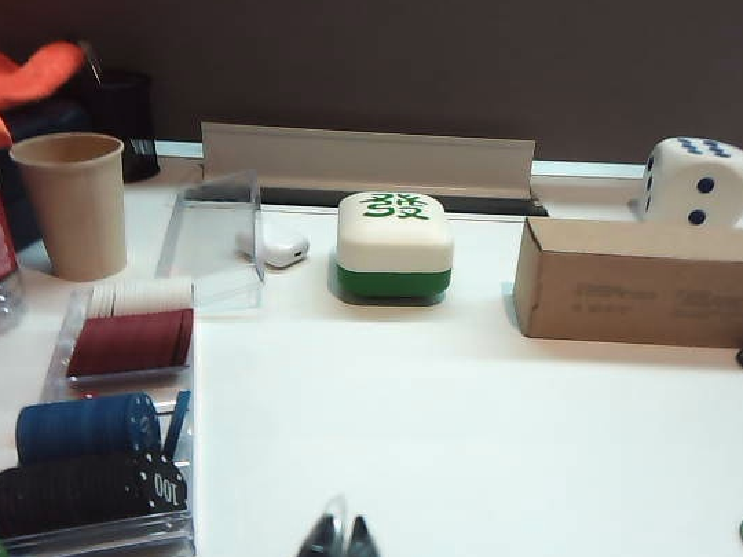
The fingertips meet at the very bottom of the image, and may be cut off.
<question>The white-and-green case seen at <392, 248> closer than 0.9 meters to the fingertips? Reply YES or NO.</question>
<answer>YES</answer>
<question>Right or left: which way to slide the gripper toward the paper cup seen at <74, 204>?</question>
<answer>left</answer>
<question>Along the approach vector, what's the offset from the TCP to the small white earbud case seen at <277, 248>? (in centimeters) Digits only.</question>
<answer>39.3</answer>
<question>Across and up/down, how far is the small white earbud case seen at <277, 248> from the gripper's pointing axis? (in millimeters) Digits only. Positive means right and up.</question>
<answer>-95, -134</answer>
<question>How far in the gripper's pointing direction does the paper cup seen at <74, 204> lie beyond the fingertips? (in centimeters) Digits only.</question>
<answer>35.1</answer>
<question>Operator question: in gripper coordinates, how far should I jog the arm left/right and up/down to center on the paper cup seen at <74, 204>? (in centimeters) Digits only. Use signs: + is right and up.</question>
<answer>-22.4, -8.1</answer>
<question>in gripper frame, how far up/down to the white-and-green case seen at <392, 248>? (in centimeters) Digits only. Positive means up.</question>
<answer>-10.8</answer>
